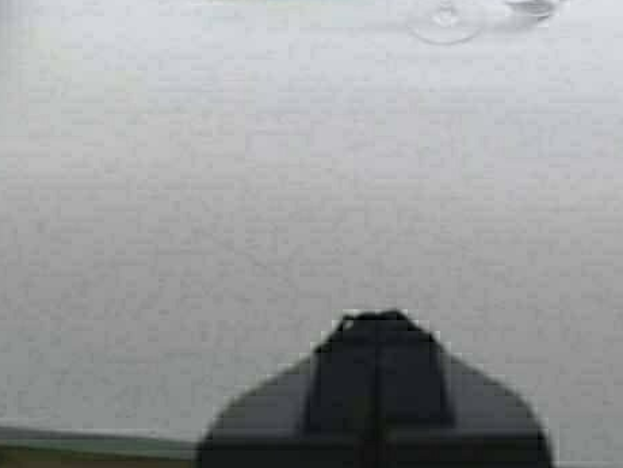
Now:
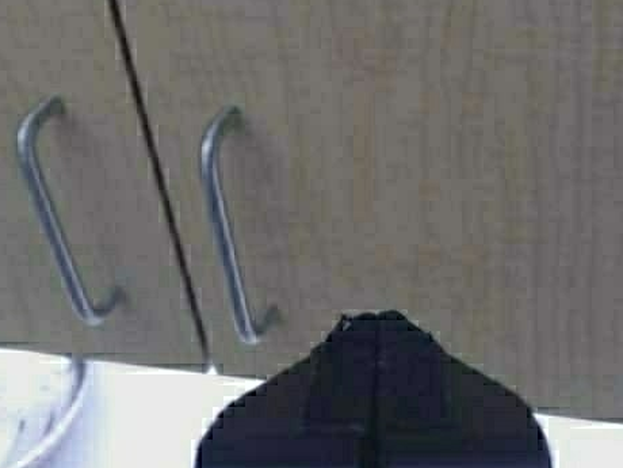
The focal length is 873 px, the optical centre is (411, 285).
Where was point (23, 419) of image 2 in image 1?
out of view
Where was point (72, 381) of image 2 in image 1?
out of view
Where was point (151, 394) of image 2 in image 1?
out of view
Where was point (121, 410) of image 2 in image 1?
out of view
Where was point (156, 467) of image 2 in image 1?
[66, 8]
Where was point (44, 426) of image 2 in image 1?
out of view
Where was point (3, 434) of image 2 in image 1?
out of view
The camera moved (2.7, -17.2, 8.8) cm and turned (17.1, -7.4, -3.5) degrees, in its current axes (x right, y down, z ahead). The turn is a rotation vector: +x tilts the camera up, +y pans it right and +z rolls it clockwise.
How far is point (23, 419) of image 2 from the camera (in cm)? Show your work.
Match in image 1: out of view, so can't triangulate
Estimated depth: about 77.0 cm
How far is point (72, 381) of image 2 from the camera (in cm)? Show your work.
Match in image 1: out of view, so can't triangulate
Estimated depth: about 77.4 cm
